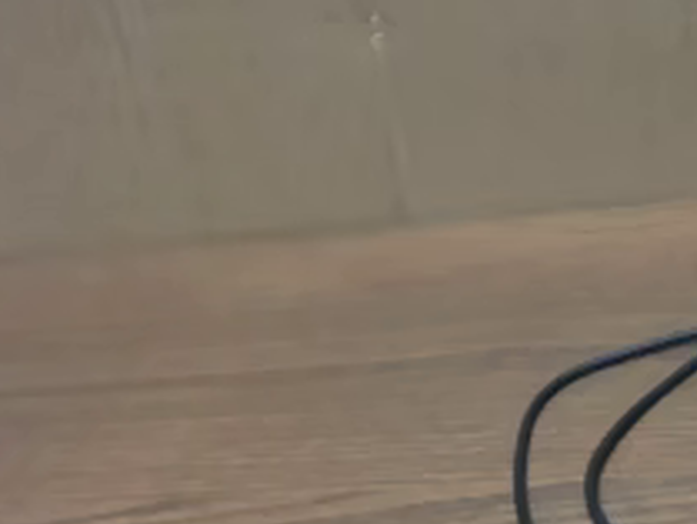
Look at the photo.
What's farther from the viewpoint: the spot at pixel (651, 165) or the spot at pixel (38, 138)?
spot at pixel (38, 138)
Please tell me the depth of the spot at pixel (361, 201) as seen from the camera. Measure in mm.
668
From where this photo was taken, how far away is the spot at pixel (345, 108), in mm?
645
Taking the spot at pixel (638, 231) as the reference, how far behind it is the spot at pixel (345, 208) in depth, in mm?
89
